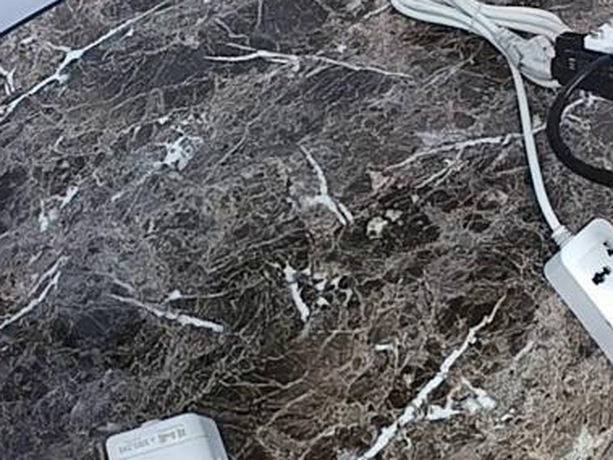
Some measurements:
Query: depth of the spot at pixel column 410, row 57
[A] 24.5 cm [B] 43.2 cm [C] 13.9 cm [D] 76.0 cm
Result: [B] 43.2 cm
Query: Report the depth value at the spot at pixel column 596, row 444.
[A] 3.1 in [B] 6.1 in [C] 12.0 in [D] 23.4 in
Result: [C] 12.0 in
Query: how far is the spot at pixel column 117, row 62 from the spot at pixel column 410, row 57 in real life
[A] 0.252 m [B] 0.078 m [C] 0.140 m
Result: [A] 0.252 m
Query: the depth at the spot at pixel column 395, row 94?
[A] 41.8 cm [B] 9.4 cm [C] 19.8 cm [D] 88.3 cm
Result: [A] 41.8 cm
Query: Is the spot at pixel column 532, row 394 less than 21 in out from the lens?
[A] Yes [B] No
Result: [A] Yes
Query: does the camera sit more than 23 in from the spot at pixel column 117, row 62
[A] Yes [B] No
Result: [B] No
